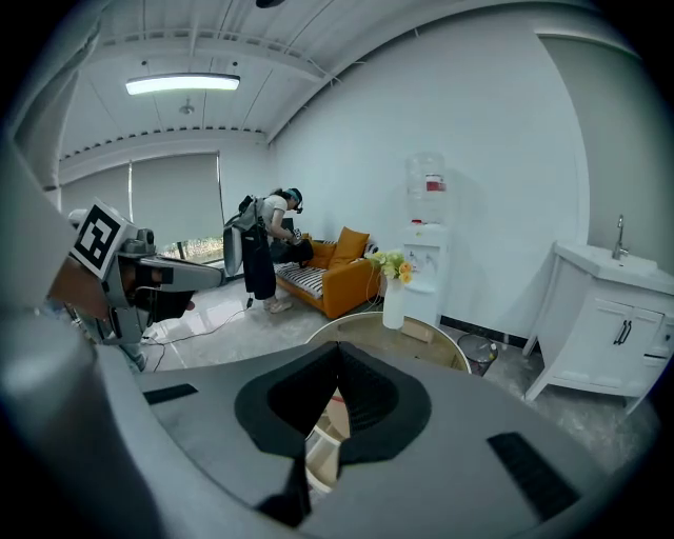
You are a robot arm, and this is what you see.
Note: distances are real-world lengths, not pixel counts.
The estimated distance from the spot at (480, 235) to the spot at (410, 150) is 844 mm.
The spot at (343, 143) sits 1516 mm from the camera.
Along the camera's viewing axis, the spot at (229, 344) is 1134 mm out.
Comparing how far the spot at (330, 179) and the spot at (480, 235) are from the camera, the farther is the spot at (330, 179).
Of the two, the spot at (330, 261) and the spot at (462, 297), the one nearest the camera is the spot at (462, 297).
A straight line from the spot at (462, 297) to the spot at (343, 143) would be 1881 mm long.
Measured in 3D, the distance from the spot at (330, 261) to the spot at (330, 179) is 1000 mm.
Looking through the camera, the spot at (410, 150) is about 1063 mm away.
